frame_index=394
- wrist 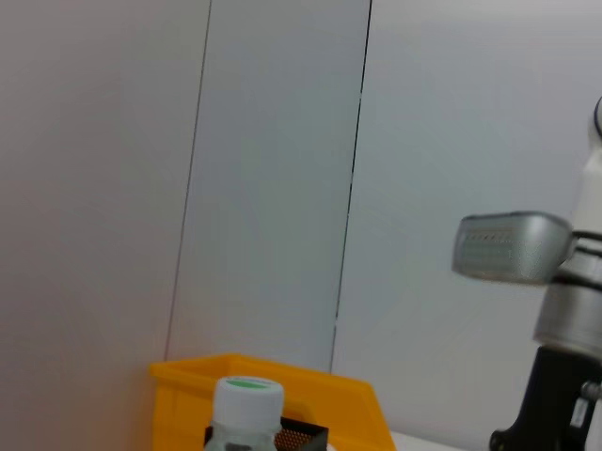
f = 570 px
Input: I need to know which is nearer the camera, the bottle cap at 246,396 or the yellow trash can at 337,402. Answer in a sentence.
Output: Of the two, the bottle cap at 246,396 and the yellow trash can at 337,402, the one nearest the camera is the bottle cap.
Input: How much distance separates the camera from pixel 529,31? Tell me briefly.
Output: Pixel 529,31 has a depth from the camera of 88.2 centimetres.
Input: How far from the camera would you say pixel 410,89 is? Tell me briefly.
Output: Pixel 410,89 sits 95.3 centimetres from the camera.
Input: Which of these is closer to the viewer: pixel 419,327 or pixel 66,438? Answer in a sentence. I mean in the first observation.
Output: For pixel 419,327 versus pixel 66,438, closer to the camera is pixel 66,438.
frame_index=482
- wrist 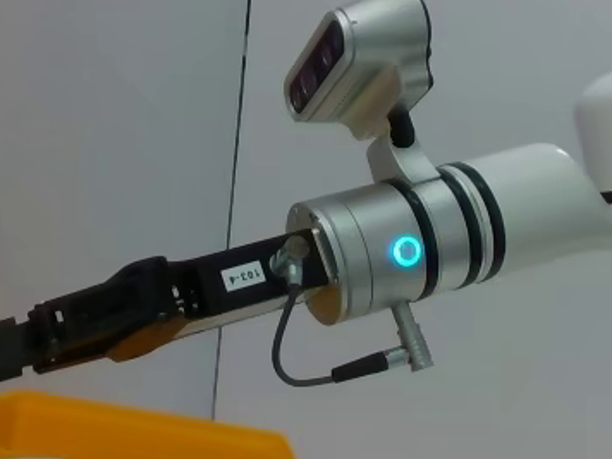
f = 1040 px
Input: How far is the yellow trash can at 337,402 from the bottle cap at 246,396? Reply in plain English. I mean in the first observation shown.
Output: Straight-line distance, the yellow trash can at 337,402 to the bottle cap at 246,396: 38.4 centimetres.
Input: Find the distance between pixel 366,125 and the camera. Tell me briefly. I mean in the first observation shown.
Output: From the lens, pixel 366,125 is about 97.9 centimetres away.
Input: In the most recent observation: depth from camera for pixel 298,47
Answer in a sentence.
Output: Seen from the camera, pixel 298,47 lies at a depth of 93.0 centimetres.
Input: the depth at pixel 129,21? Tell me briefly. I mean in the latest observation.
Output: Pixel 129,21 appears at a camera distance of 77.4 centimetres.
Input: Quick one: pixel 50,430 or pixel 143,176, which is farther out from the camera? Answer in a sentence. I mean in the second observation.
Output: Comparing how far pixel 143,176 and pixel 50,430 are from the camera, the farther is pixel 143,176.
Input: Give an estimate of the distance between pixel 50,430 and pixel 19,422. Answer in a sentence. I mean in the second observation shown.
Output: A string stretched from pixel 50,430 to pixel 19,422 would measure 2.1 centimetres.
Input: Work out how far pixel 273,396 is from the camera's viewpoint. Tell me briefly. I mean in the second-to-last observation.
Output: The photo places pixel 273,396 at a depth of 25.1 centimetres.
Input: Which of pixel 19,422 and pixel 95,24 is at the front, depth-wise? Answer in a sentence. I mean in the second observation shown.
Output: Of pixel 19,422 and pixel 95,24, the camera is closer to pixel 19,422.
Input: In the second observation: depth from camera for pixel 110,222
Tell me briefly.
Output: The range from the camera to pixel 110,222 is 77.1 centimetres.
